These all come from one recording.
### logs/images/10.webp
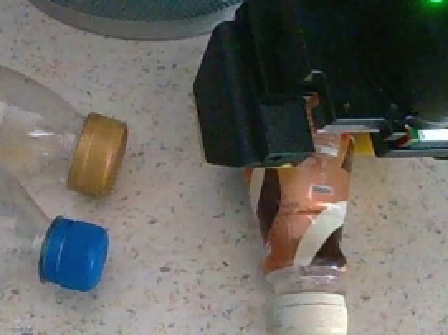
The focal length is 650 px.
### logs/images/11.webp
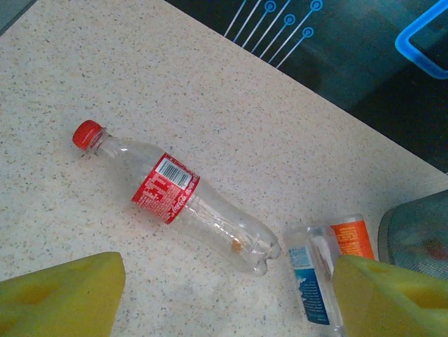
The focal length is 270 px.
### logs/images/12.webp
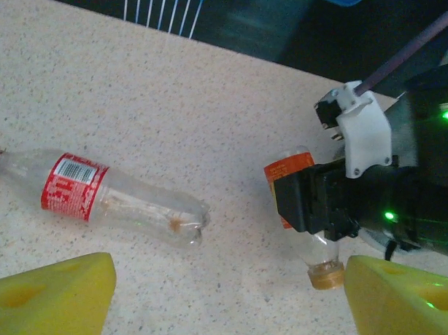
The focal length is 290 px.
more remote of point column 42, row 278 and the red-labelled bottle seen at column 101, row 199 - The red-labelled bottle seen at column 101, row 199
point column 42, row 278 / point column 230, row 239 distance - 305 mm
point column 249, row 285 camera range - 348 mm
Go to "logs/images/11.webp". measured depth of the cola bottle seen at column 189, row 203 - 267 mm
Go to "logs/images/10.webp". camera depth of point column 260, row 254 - 320 mm
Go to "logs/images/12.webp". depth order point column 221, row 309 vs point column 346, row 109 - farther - Point column 221, row 309
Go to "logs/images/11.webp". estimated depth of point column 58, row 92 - 308 mm
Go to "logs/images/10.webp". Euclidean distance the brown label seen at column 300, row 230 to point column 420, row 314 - 77 mm
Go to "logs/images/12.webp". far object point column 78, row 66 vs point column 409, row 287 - Point column 78, row 66
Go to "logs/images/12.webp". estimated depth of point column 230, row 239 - 365 mm
